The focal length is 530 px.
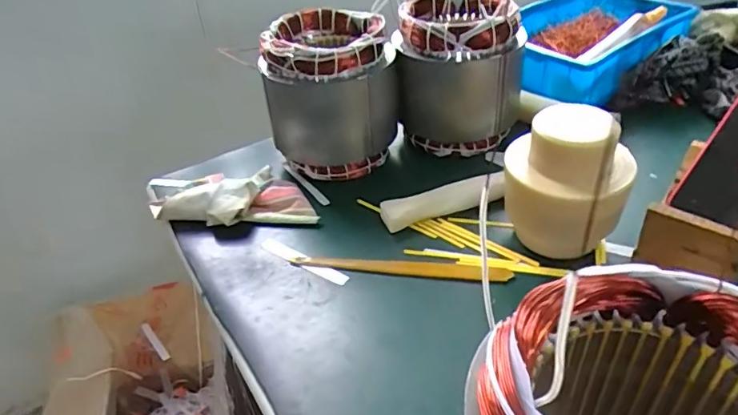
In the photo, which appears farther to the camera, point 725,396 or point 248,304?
point 248,304

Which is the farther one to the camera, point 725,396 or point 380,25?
point 380,25

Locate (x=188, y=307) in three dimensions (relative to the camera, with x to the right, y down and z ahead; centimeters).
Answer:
(-34.2, 18.9, 99.6)

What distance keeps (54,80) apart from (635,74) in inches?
37.24

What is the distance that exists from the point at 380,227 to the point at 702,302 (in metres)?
0.343

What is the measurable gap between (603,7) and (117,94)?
0.804 meters

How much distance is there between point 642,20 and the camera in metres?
0.747

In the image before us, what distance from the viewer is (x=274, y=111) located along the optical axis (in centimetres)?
61.4

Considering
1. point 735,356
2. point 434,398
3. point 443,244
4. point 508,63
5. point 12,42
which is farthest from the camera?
point 12,42

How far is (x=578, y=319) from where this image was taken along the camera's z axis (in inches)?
10.42

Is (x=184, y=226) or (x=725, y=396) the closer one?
(x=725, y=396)

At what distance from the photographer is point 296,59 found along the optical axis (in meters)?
0.523

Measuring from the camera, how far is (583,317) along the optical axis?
0.266m

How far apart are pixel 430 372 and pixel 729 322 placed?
22.6cm

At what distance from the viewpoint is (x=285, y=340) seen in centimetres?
44.9

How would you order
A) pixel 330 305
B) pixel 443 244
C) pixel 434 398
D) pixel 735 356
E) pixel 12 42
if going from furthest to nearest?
pixel 12 42
pixel 443 244
pixel 330 305
pixel 434 398
pixel 735 356

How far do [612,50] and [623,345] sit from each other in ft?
1.816

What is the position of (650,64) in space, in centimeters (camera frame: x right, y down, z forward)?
(37.8, -19.2, 70.6)

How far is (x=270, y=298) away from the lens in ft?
1.582

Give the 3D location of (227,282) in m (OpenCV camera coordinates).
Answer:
(-0.135, 0.072, 0.504)

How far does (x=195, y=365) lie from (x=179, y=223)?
0.507m

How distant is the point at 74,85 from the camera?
2.995 feet

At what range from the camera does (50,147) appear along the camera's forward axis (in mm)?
1079
